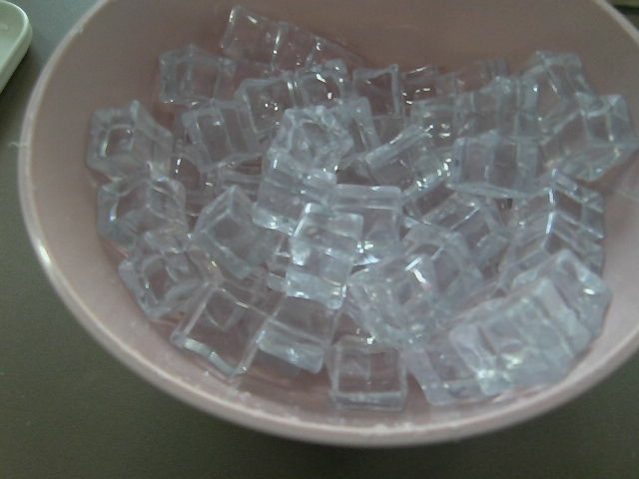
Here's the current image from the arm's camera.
| nearer of point (271, 320) and point (147, 392) | Point (271, 320) |
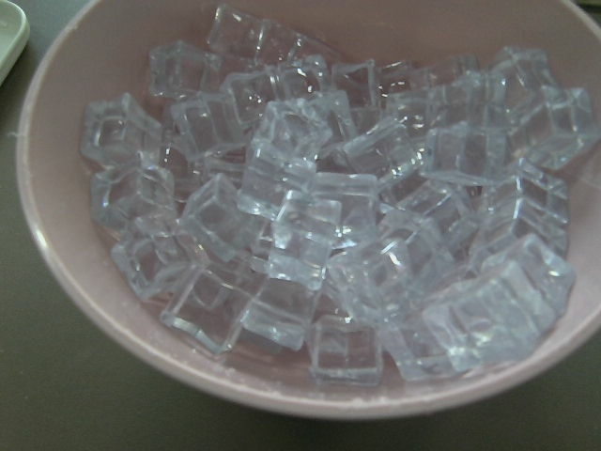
| nearer of point (1, 69) and point (475, 262) | Point (475, 262) |
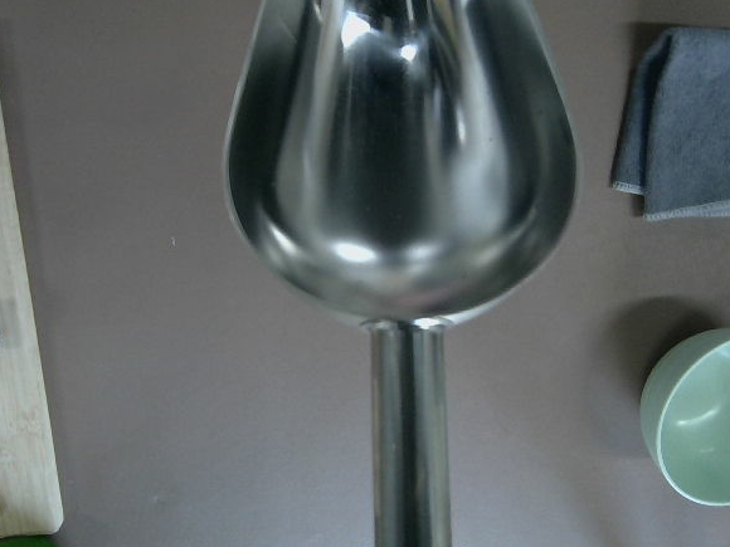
| nearer of point (108, 541) and point (529, 253) | Point (529, 253) |
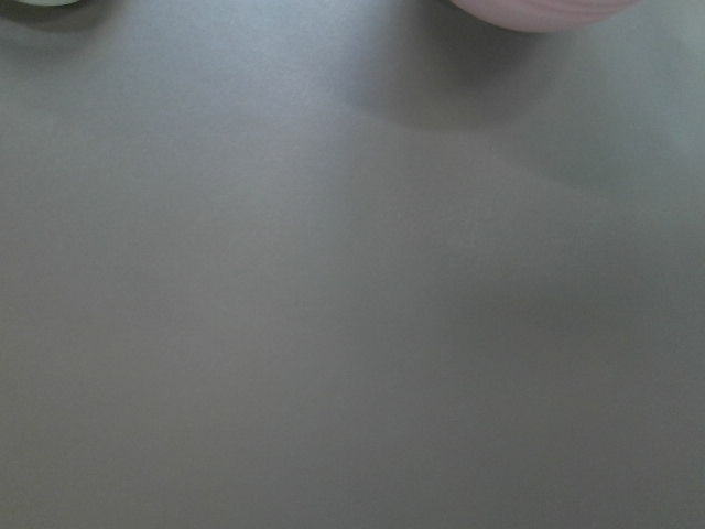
| nearer of point (403, 79) and point (407, 481) | Point (407, 481) |
